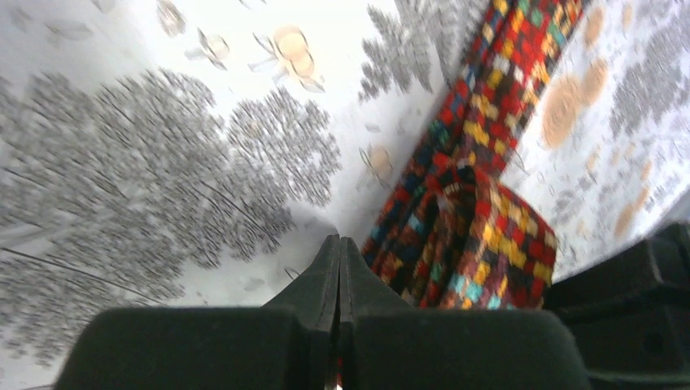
Is the spot at pixel <323, 200> located more distant from the camera compared to the spot at pixel <565, 218>? Nope.
distance camera the spot at pixel <173, 296> 0.120 m.
Find the depth of the spot at pixel <202, 58>. 0.104 m.
Tell me the distance from the camera to the spot at pixel <626, 107>. 0.287 m.
How far is the spot at pixel <599, 95> from me, looking through this camera? 0.254 m.
Could you estimate how far the spot at pixel <39, 358> is from the camera? 0.103 m.
